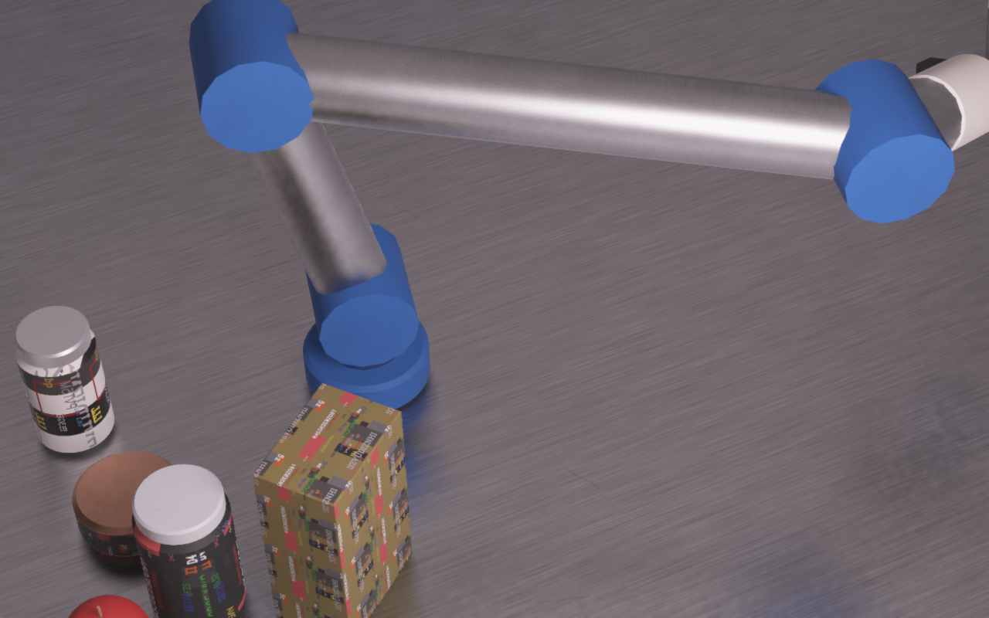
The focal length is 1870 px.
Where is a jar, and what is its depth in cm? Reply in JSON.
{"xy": [63, 378], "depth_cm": 146.6}
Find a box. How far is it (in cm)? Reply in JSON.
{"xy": [334, 507], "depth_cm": 127.9}
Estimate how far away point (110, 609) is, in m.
1.346
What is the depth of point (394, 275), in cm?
149.8
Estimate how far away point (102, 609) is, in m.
1.345
